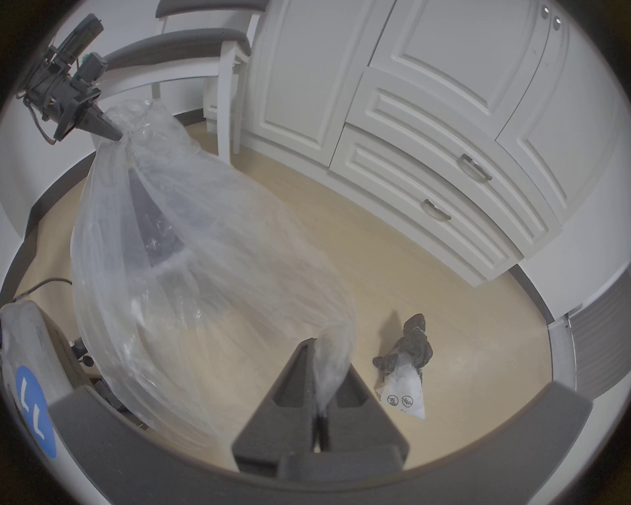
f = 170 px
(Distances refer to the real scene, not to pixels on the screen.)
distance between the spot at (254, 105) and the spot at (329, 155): 15.2 inches
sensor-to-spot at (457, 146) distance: 12.8 inches
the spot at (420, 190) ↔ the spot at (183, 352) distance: 28.9 inches
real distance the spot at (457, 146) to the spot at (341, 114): 13.9 inches
